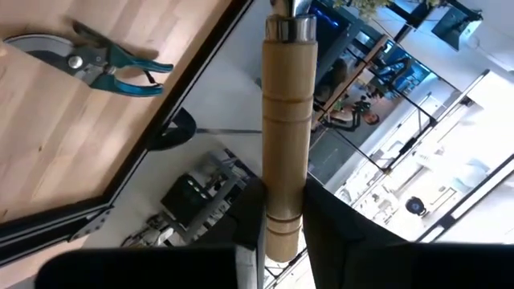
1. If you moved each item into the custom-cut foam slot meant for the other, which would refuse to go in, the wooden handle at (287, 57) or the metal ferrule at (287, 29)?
the wooden handle
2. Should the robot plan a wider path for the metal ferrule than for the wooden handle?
no
